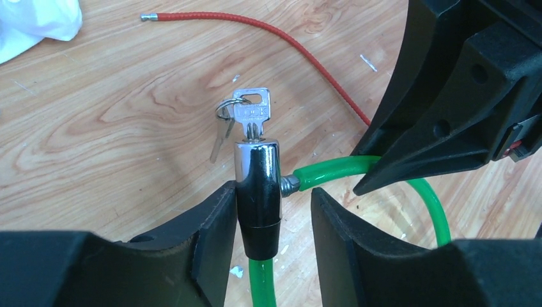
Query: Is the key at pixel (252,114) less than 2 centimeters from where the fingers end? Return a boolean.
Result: False
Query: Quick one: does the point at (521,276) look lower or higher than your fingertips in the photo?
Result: Lower.
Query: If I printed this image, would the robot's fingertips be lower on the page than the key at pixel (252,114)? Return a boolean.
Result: True.
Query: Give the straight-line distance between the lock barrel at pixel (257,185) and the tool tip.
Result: Around 25 millimeters.
